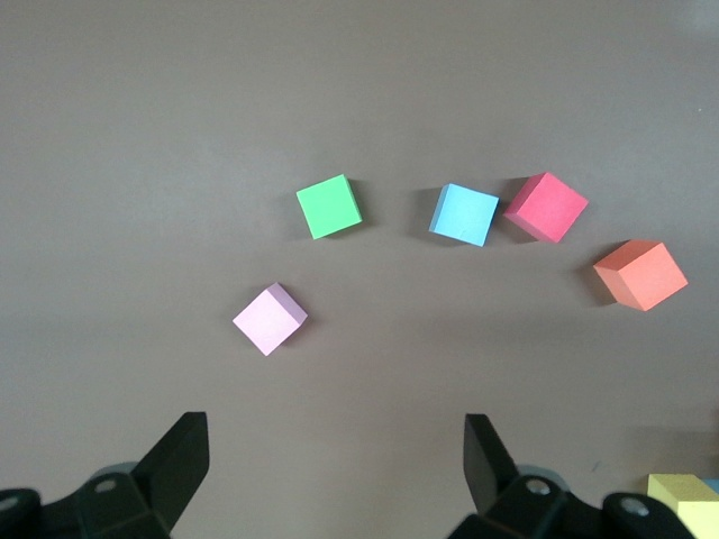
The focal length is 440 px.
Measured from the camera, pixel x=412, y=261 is 22.8 inches away.
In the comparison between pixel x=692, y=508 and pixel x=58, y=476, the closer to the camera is pixel x=692, y=508.
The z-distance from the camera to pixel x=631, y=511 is 3.7 inches.
